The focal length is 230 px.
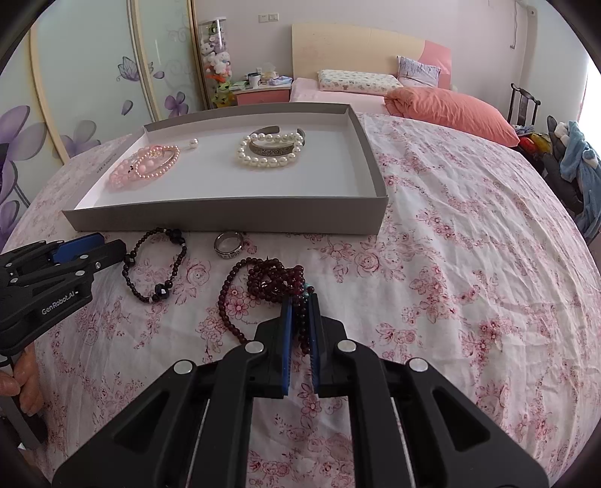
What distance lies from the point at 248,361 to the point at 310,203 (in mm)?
96

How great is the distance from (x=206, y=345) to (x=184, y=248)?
0.075 metres

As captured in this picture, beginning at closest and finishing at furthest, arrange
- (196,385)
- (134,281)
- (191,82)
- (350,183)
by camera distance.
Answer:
(196,385)
(134,281)
(350,183)
(191,82)

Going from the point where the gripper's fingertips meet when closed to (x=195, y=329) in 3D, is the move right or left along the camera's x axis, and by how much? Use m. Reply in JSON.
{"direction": "left", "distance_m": 0.063}

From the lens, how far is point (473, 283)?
13.0 cm

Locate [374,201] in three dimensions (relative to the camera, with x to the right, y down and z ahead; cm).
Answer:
(4.5, -2.6, 13.5)

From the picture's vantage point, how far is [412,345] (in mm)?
110

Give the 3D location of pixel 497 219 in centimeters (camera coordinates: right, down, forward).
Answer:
(20.2, -2.4, 17.2)

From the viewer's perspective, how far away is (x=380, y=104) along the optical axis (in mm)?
1228

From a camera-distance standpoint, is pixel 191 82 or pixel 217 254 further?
pixel 191 82

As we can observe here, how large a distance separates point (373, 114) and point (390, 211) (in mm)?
248

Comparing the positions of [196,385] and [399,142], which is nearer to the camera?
[196,385]

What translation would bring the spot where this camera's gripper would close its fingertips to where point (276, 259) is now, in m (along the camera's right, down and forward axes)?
(-0.016, -0.026, 0.014)

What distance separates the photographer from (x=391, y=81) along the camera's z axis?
54.54 inches

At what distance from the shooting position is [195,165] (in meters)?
0.231

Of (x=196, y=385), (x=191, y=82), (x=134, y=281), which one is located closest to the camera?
(x=196, y=385)

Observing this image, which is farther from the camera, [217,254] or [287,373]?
[217,254]

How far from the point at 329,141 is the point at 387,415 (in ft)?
0.867

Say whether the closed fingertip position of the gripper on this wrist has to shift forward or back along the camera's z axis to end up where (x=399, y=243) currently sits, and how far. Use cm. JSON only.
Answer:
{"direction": "forward", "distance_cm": 2.7}

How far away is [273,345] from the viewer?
8.2 cm

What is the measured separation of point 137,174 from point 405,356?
30.4cm

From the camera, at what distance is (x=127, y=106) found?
2.986ft

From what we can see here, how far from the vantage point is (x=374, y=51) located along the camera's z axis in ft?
4.605

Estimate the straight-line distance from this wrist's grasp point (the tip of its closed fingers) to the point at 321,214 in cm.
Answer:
5.8

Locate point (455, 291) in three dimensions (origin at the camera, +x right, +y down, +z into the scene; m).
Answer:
(0.105, 0.032, 0.128)

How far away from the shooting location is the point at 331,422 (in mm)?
87

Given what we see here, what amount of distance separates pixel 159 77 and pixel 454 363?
1.925m
